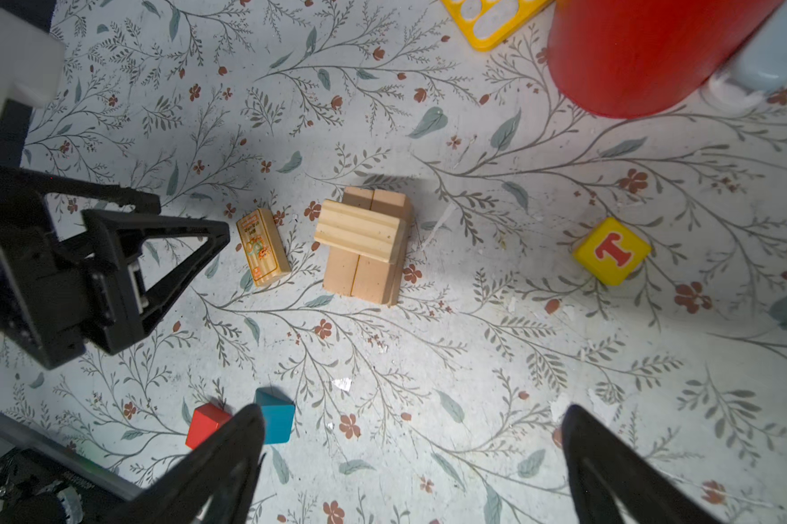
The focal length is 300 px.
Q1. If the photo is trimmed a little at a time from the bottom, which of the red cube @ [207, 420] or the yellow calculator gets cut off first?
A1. the red cube

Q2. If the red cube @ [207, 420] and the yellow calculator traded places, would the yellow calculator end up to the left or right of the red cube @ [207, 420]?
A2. left

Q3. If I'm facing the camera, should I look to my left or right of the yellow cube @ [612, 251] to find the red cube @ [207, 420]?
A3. right

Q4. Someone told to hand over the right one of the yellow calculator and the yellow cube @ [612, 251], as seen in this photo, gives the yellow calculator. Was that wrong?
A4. yes

